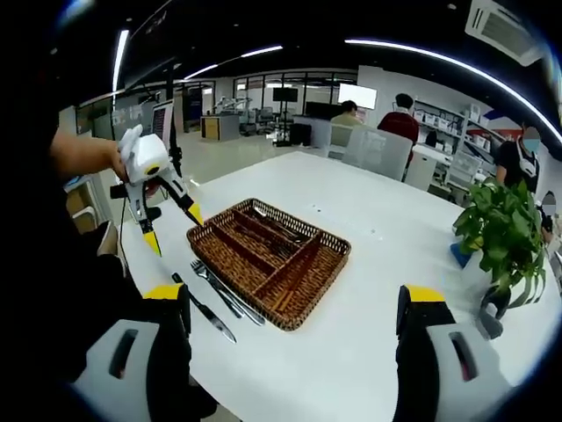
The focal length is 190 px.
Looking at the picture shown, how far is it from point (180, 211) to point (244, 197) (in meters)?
0.256

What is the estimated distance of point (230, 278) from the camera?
13.04 inches

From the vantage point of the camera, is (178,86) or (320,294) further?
(178,86)

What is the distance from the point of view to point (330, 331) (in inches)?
11.76

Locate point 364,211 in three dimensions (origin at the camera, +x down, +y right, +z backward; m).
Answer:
(0.023, 0.284, -0.678)

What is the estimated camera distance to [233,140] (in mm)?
4951

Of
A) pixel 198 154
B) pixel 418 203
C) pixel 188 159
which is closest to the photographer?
pixel 418 203

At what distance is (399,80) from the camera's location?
3.644 metres

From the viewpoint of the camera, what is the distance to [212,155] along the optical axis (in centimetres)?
372.3

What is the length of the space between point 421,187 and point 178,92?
747.7 cm

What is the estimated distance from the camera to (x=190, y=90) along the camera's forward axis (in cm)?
500.9

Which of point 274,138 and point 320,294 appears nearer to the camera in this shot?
point 320,294

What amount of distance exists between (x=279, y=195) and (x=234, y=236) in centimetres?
29.8

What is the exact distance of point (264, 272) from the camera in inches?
15.65

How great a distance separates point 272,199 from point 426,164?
2.563 m

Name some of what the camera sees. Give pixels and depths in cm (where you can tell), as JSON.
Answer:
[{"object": "forks", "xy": [221, 287], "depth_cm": 35.8}, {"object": "potted plant", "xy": [506, 233]}, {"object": "knife", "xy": [204, 309], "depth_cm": 30.9}, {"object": "tray", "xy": [330, 250], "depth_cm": 47.5}]

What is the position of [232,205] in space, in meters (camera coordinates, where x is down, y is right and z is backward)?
(0.000, -0.214, -0.649)

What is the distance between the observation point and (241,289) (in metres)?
0.321
